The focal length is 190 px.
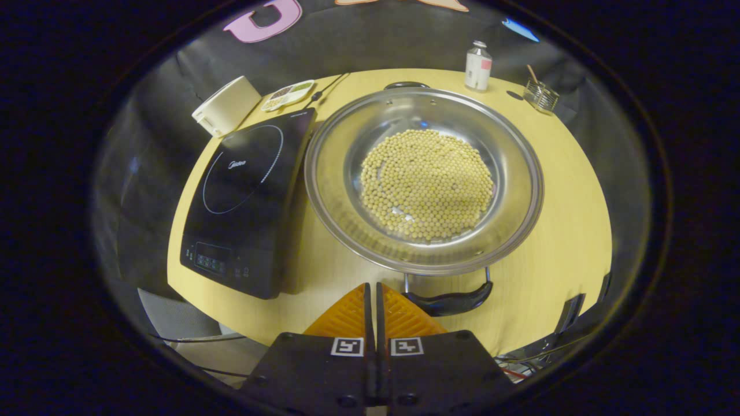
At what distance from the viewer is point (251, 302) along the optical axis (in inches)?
8.29

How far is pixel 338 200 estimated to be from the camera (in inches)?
7.82

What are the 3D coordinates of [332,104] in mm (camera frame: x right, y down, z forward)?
(-89, -286, 359)

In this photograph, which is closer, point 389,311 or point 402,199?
point 389,311

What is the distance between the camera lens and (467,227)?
0.202 meters

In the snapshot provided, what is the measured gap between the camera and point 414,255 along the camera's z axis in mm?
184

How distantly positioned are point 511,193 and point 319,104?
449mm

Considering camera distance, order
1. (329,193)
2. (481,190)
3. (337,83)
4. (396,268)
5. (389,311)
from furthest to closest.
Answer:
(337,83) → (481,190) → (329,193) → (396,268) → (389,311)

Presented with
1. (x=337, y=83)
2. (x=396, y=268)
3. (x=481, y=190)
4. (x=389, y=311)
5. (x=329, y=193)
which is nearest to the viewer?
(x=389, y=311)

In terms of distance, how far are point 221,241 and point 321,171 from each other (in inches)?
6.73

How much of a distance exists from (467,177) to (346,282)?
224mm

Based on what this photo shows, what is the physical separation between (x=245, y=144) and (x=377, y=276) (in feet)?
1.065

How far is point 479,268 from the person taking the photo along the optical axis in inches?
5.38

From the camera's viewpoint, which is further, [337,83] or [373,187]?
[337,83]

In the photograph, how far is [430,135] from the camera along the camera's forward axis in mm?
259

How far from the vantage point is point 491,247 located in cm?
15.5

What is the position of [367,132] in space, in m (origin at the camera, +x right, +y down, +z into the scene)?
(-0.004, -0.136, 0.253)

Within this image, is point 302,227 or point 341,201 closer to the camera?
point 341,201

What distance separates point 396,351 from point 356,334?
0.028m

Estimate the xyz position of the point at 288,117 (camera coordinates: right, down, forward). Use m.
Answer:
(-0.148, -0.193, 0.267)

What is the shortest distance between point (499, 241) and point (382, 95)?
0.876 feet

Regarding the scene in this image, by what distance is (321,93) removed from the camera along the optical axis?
0.343 metres

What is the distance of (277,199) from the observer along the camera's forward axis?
8.02 inches
